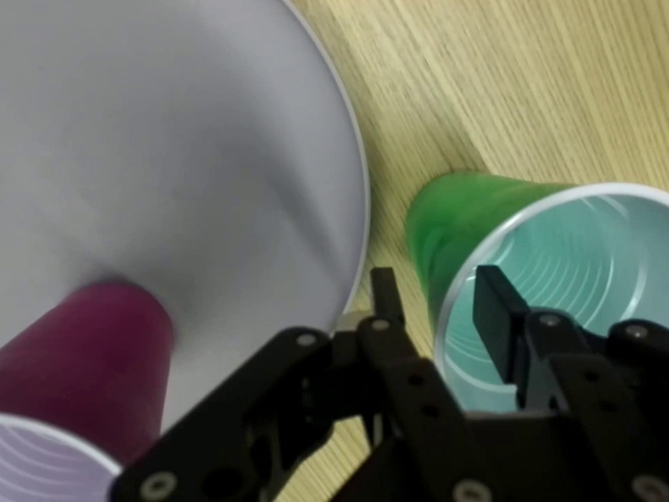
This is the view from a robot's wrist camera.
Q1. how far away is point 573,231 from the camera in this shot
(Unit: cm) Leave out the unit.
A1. 21.1

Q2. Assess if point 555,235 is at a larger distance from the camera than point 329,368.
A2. Yes.

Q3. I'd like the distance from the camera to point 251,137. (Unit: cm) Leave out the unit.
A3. 23.7

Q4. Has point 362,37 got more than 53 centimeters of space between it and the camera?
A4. No.

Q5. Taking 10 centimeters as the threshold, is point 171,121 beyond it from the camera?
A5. Yes.

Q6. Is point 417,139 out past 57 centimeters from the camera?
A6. No.

